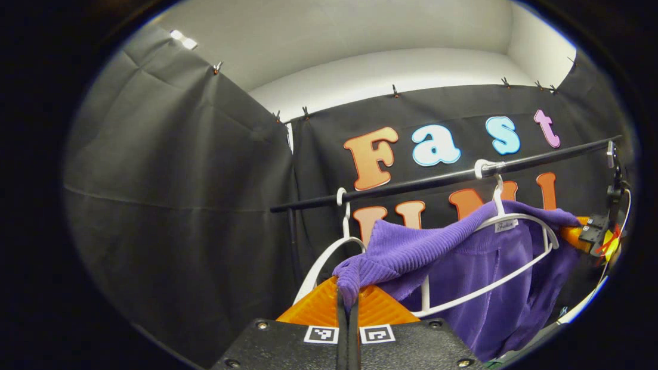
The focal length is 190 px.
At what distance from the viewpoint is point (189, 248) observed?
34.9 cm

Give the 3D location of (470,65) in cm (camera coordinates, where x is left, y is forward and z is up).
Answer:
(-130.4, 107.7, 132.1)

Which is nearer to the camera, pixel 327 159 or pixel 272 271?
pixel 272 271

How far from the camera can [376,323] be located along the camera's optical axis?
0.222 feet

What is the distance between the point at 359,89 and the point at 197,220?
62.13 inches

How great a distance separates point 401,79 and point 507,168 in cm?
160.9

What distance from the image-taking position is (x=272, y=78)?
1.738 meters

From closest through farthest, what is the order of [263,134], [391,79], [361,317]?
[361,317] < [263,134] < [391,79]

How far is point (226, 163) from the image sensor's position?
56.3 centimetres

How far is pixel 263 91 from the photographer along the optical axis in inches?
69.73

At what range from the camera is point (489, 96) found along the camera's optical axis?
69.6cm

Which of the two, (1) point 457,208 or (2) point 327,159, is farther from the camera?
(2) point 327,159

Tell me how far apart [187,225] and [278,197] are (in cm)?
46.1

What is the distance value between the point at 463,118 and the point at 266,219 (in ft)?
3.481

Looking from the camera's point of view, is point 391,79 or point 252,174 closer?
point 252,174

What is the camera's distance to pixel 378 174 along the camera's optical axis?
2.758 feet

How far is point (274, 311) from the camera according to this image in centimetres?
52.8

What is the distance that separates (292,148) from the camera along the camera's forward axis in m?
1.018

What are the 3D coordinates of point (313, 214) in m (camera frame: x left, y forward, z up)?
(0.078, 0.933, -0.164)

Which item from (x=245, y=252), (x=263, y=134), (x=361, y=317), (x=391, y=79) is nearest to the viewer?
(x=361, y=317)

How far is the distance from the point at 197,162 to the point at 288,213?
1.094ft

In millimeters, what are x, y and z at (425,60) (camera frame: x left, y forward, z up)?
(-913, 1328, 1428)

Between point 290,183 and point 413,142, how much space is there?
634 millimetres
